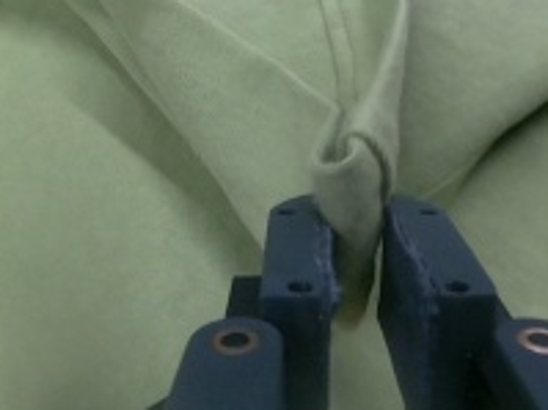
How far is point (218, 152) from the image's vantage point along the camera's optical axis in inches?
5.06

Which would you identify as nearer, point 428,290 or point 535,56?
point 428,290

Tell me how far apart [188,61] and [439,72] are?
0.070 metres

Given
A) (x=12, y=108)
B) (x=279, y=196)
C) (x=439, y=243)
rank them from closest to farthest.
1. (x=439, y=243)
2. (x=279, y=196)
3. (x=12, y=108)

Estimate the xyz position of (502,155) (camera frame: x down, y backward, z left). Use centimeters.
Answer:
(-1.4, -16.6, -6.4)

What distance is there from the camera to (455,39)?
0.169 metres

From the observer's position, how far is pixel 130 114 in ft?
0.640

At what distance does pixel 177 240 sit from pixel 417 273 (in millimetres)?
95

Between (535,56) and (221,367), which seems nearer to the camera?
(221,367)

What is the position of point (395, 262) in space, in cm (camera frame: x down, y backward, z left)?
(0.9, -9.2, -1.9)

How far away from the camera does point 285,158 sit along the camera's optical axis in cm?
12.2

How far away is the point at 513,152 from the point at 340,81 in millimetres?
57

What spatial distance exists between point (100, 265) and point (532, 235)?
0.373 ft

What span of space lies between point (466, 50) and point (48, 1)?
164 millimetres

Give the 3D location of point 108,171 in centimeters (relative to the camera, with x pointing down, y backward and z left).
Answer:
(-1.0, -18.2, 4.9)

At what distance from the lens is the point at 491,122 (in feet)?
0.512

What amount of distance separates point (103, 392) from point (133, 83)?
0.105 meters

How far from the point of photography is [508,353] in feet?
0.219

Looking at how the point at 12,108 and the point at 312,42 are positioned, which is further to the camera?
the point at 12,108

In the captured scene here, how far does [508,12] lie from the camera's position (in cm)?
17.1

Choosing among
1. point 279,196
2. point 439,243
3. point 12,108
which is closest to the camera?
point 439,243

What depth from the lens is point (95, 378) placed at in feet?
0.474

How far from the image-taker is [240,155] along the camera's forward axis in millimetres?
126
